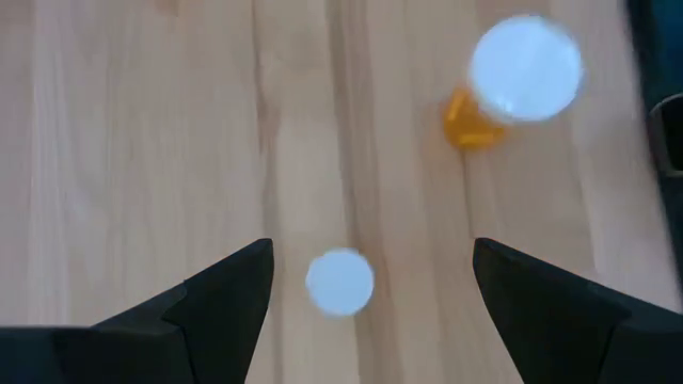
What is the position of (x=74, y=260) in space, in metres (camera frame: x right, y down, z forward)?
(-0.158, 0.038, 0.200)

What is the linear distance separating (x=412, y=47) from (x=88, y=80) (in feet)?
0.67

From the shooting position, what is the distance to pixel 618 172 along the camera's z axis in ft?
0.66

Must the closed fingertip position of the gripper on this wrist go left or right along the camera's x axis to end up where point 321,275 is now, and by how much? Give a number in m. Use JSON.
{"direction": "left", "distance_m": 0.019}

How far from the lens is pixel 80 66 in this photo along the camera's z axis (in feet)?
0.71

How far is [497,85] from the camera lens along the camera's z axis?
141mm

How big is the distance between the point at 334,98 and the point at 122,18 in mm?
147

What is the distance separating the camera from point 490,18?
0.21 metres

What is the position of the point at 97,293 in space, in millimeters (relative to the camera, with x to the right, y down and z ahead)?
(-142, 57, 197)

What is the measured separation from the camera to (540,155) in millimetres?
203

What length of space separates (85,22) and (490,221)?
28.0cm

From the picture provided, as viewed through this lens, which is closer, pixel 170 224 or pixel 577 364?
pixel 577 364

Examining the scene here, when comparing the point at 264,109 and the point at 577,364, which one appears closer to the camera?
the point at 577,364

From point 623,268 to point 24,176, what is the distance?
356mm

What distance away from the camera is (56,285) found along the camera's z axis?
198 mm

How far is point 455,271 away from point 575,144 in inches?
4.13

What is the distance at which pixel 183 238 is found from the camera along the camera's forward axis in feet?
0.66

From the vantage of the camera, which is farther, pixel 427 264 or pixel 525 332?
pixel 427 264

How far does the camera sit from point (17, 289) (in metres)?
0.20

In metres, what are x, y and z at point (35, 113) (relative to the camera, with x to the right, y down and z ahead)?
(-0.191, -0.050, 0.212)

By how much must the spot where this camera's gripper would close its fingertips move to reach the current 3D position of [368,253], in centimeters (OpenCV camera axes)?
(0.4, 1.4, 8.8)

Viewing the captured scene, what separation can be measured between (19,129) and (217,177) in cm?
12.8

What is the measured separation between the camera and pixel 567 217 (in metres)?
0.20

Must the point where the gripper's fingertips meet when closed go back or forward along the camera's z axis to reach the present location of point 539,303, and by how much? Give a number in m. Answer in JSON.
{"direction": "back", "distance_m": 0.033}

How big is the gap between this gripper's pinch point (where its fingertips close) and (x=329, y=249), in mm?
91
